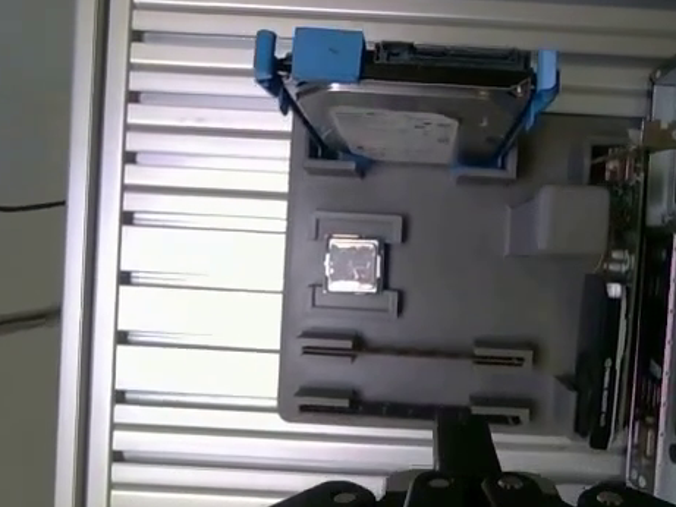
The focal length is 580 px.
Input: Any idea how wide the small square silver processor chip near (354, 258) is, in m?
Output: 0.03 metres.
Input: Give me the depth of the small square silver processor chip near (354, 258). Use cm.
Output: 36 centimetres.
